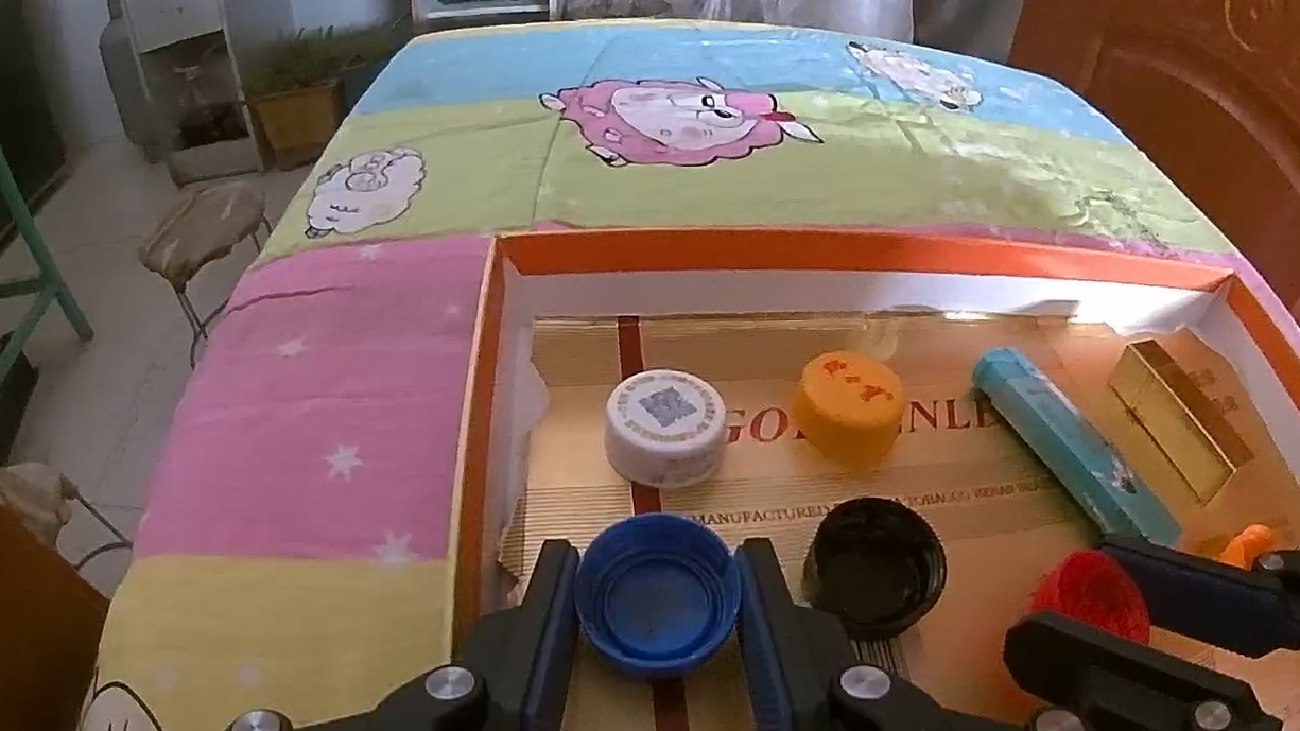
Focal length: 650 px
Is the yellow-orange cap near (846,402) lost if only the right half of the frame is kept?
No.
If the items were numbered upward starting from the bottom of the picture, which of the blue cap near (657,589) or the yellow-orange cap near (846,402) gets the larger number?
The yellow-orange cap.
